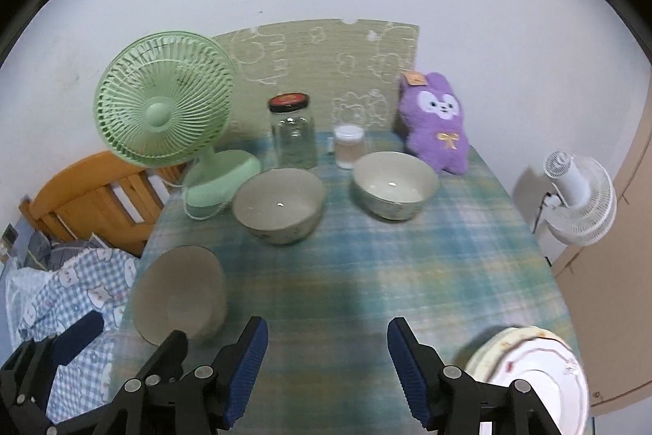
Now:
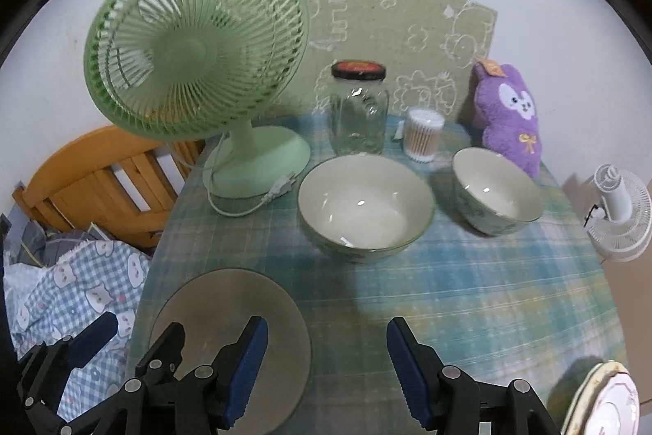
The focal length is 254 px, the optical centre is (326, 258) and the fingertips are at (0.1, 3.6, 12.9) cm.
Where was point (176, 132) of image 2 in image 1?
[158, 161]
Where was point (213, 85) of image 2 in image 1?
[178, 129]
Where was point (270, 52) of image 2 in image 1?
[213, 104]
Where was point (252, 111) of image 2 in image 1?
[208, 144]
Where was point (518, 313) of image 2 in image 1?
[417, 282]
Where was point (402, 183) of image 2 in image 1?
[311, 187]
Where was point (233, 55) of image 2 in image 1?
[188, 110]
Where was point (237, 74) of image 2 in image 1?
[193, 120]
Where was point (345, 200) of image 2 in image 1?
[268, 203]
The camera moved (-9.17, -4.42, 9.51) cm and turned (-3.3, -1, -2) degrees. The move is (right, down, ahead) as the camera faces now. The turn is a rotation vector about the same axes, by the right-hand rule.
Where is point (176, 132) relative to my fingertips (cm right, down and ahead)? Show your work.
Same point in image 1: (158, 161)
Lens distortion: too large to triangulate
Depth ≈ 19.8 cm
Right of the camera ≈ -15.0 cm
Down from the camera ≈ -12.6 cm
From the fingertips = (right, down, depth) - fingertips = (-15.0, -12.6, 19.8) - (0.1, 3.6, 12.9) = (-15.1, -16.2, 6.9) cm
Between the fingers? no
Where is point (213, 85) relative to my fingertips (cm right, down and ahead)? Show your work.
Same point in image 1: (178, 129)
Lens distortion: too large to triangulate
Depth ≈ 16.3 cm
Right of the camera ≈ -9.6 cm
Down from the camera ≈ -14.7 cm
From the fingertips = (right, down, depth) - fingertips = (-9.6, -14.7, 16.3) - (0.1, 3.6, 12.9) = (-9.7, -18.3, 3.4) cm
Between the fingers? no
